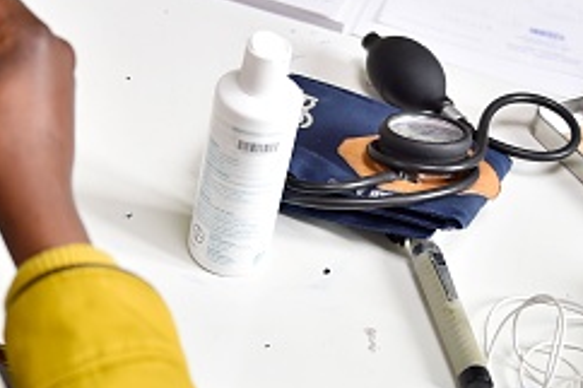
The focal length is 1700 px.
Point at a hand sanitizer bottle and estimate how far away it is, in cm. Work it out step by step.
Position in the image: (246, 160)
Endpoints: (220, 273), (273, 34)
Size in pixels = √((273 - 220)² + (273 - 34)²) = 245 px
Real size ≈ 14.4 cm
Depth = focal length × real size / size in pixels = 1700 × 14.4 / 245 = 99.9 cm
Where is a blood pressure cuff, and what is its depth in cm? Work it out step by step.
Position in the image: (350, 160)
Endpoints: (299, 128), (470, 220)
Size in pixels = √((470 - 299)² + (220 - 128)²) = 194 px
Real size ≈ 12.9 cm
Depth = focal length × real size / size in pixels = 1700 × 12.9 / 194 = 113.0 cm
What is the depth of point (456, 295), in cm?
104.5
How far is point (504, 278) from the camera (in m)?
1.067
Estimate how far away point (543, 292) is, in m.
1.058
